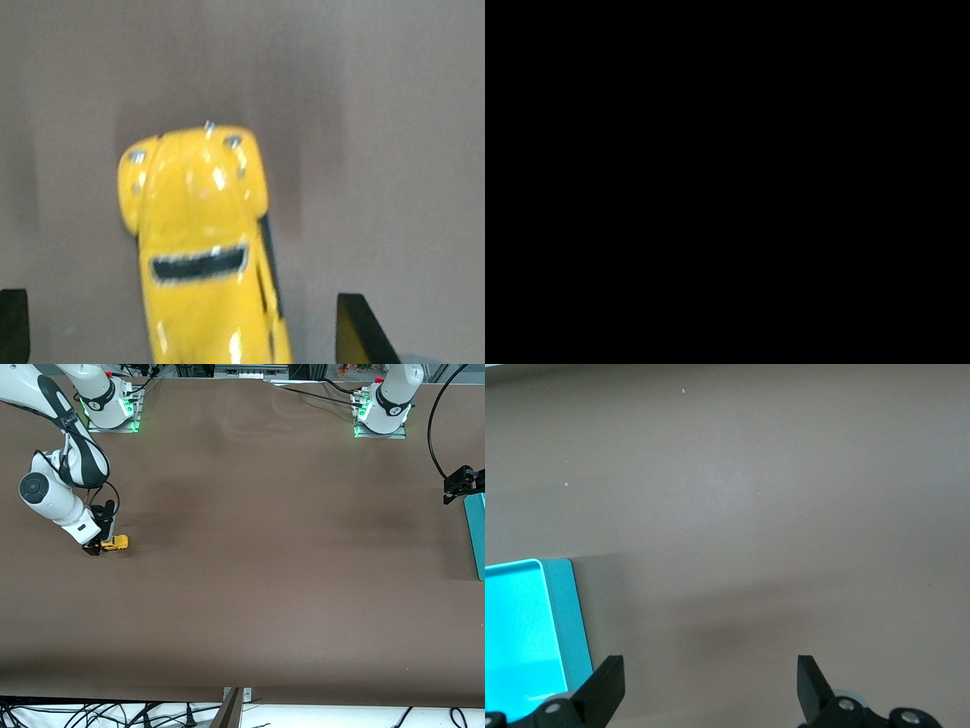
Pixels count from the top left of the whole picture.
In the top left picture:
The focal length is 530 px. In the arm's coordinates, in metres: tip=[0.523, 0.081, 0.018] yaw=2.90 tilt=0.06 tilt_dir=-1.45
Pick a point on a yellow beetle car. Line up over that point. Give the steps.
Yellow beetle car: at (207, 278)
Spot straight below the gripper: (186, 303)
Error right in the picture ≈ 0.007 m
Error up in the picture ≈ 0.013 m
Picture right, in the arm's axes = (cos(yaw), sin(yaw)) = (cos(2.90), sin(2.90)) = (-0.971, 0.239)
Picture up, in the arm's axes = (-sin(yaw), cos(yaw)) = (-0.239, -0.971)
Move = error right × picture right + error up × picture up = 0.007 × (-0.971, 0.239) + 0.013 × (-0.239, -0.971) = (-0.010, -0.011) m
Goal = tip + move = (0.523, 0.081) + (-0.010, -0.011) = (0.513, 0.070) m
Distance to move = √((-0.010)² + (-0.011)²) = 0.015 m
Already lined up (within 0.02 m)? 0.015 < 0.02, so yes
